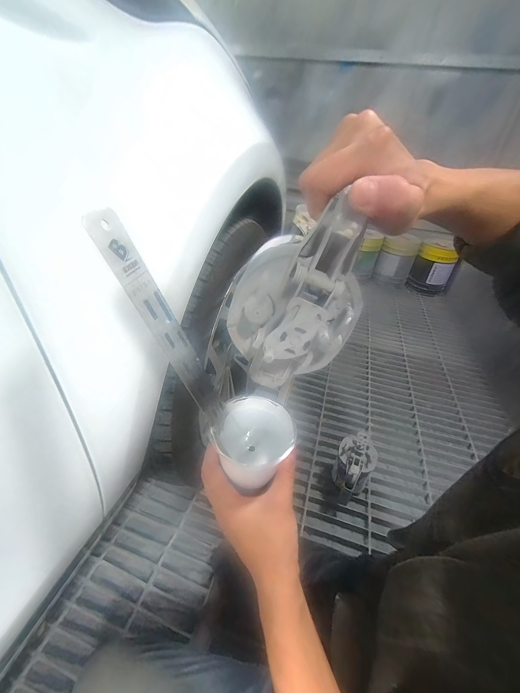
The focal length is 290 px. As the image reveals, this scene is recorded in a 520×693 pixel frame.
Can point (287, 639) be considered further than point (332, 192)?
Yes

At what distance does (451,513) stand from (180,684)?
1.332 feet

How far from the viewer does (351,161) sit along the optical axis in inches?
7.26

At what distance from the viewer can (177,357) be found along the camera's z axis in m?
0.249

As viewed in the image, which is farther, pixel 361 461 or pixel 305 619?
pixel 361 461

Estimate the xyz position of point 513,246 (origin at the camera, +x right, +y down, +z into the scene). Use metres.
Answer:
(0.257, -0.101, 0.290)

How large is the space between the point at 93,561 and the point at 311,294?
0.867 meters

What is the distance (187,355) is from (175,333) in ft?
0.075

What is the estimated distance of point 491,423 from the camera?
3.747 ft

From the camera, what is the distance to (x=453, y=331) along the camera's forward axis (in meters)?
1.695

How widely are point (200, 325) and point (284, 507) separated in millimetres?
326

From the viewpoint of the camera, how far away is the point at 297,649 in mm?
221

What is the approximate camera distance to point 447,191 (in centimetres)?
23.4

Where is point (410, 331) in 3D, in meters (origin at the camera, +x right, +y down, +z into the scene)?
(0.872, -0.090, 1.667)

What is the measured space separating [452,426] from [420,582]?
1.100 metres

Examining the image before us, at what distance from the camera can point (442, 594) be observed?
222mm

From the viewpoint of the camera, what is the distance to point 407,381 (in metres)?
1.324

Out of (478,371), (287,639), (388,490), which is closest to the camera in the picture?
(287,639)

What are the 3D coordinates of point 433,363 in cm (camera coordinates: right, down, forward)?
(87.0, 8.7, 143.6)

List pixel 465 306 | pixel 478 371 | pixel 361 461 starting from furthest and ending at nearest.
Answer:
pixel 465 306 → pixel 478 371 → pixel 361 461

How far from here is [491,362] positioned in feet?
4.631

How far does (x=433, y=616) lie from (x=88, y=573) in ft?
2.592

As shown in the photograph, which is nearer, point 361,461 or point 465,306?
point 361,461
